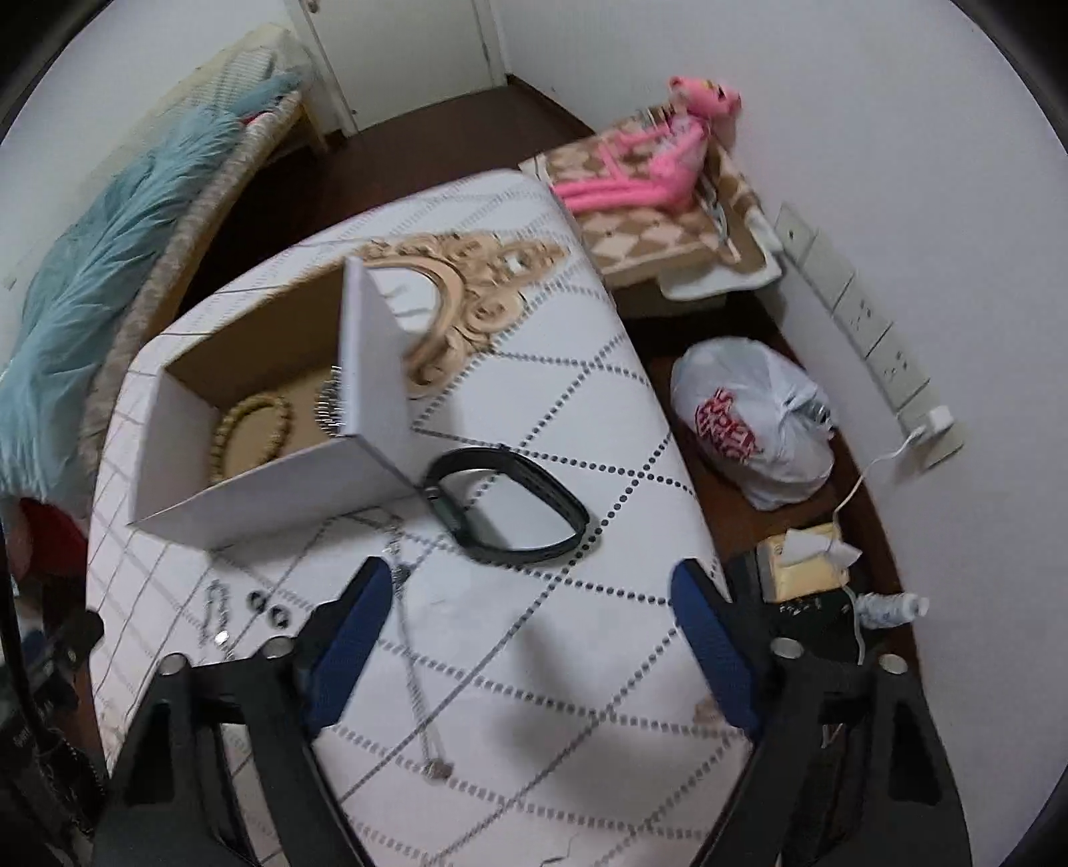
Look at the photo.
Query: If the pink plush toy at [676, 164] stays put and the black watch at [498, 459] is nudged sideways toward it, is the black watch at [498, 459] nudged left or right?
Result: Right
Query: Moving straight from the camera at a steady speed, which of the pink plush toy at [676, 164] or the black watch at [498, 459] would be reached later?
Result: The pink plush toy
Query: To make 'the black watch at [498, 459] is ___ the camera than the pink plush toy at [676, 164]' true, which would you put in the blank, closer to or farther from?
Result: Closer to
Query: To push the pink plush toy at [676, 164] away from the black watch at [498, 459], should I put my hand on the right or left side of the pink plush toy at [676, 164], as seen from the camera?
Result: Left
